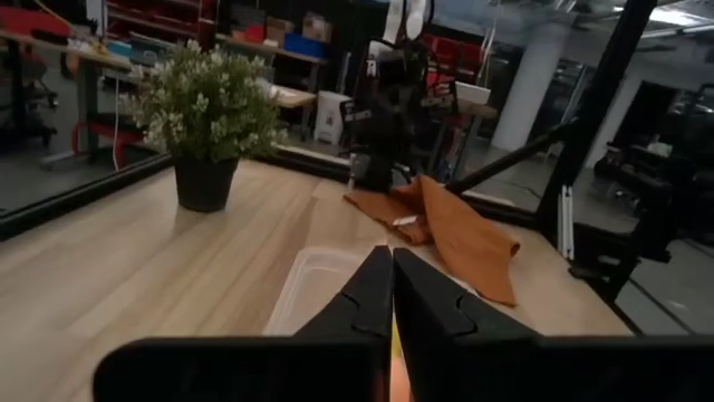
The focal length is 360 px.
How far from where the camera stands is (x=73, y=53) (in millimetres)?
2135

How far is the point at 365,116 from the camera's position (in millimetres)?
585

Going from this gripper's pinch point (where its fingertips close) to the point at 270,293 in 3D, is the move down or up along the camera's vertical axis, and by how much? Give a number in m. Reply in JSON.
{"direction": "down", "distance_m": 0.075}

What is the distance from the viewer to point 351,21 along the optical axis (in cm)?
484.4

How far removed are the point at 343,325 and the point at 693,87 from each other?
6112 millimetres

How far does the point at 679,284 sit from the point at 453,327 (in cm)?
413.9

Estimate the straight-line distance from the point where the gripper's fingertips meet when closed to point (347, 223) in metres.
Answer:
0.478

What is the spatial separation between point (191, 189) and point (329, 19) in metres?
5.011

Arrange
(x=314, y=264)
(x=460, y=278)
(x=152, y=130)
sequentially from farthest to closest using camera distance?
(x=460, y=278), (x=152, y=130), (x=314, y=264)

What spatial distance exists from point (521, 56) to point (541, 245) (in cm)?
519.6

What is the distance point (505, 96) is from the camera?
5.190 meters

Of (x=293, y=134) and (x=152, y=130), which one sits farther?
(x=293, y=134)

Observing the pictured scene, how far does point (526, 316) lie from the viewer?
0.451 meters

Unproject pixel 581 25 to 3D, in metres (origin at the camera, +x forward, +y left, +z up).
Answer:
(4.912, -3.054, 2.463)

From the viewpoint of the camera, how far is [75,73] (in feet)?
8.946

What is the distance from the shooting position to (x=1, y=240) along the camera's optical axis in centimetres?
35.7

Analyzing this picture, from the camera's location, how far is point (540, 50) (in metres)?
5.000

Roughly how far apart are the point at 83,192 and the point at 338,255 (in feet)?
1.164

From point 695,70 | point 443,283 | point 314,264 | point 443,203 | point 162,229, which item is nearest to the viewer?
point 443,283

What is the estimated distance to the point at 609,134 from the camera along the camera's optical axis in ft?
16.289

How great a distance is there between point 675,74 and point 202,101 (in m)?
6.050

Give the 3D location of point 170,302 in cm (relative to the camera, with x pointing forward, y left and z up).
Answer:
(33.6, 17.8, -9.1)

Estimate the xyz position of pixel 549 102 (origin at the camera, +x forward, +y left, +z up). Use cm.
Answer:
(517.9, -273.9, 147.4)

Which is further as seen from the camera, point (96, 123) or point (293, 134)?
point (293, 134)

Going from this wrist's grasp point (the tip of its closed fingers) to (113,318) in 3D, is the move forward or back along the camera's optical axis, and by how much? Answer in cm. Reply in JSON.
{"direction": "forward", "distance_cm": 19.2}

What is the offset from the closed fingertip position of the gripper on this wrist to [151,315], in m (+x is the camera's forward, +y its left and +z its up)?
(0.206, 0.194, -0.079)

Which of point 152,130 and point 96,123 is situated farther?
point 96,123
